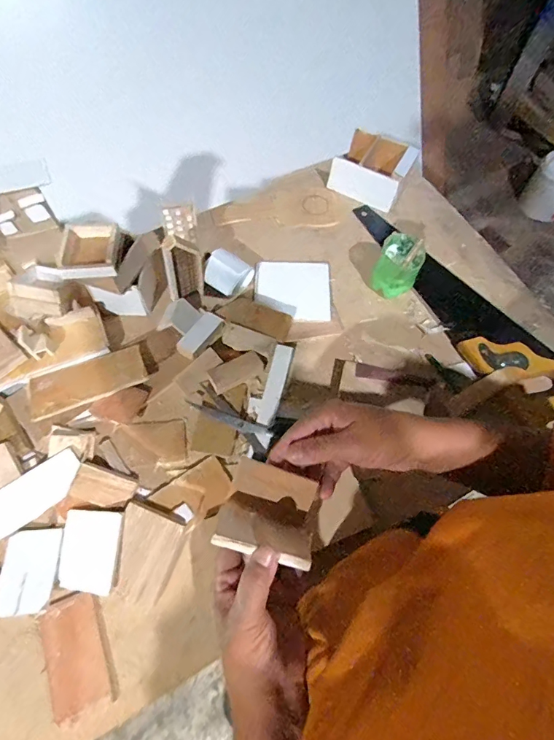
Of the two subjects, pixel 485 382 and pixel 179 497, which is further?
pixel 485 382

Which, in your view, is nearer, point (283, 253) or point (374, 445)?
point (374, 445)

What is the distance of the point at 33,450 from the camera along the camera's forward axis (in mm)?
470

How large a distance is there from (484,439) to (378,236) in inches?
17.08

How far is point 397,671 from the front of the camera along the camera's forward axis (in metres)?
0.254

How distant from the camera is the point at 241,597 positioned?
1.016 feet

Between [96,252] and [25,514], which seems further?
[96,252]

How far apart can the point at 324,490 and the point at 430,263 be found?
0.408m

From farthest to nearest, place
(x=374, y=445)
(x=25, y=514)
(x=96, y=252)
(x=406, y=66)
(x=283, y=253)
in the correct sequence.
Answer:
(x=406, y=66), (x=283, y=253), (x=96, y=252), (x=25, y=514), (x=374, y=445)

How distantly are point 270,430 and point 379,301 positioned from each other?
0.244 meters

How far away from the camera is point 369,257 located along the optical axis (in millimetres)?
625

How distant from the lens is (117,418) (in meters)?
0.481

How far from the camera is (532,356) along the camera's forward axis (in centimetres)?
53.2

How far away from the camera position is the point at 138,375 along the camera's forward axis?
1.668 feet

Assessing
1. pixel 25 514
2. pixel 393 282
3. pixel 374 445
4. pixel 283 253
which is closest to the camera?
pixel 374 445

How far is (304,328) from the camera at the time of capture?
22.01 inches

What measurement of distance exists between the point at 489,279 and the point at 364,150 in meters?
0.300

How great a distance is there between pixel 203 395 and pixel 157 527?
0.515 ft

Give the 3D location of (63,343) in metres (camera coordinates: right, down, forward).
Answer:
(-0.267, -0.033, 0.524)

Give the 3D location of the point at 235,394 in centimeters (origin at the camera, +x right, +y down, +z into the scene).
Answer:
(-5.0, 3.0, 51.1)

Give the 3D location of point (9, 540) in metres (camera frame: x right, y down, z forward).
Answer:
(-0.276, 0.175, 0.432)

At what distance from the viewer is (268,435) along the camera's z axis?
1.609ft

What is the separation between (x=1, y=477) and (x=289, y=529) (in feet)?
1.023
